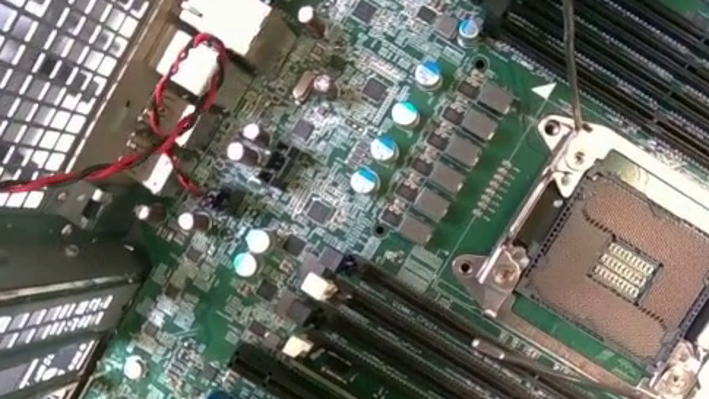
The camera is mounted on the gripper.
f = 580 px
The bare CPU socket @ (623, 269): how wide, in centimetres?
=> 5.8 cm
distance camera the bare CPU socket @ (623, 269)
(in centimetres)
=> 20.1 cm
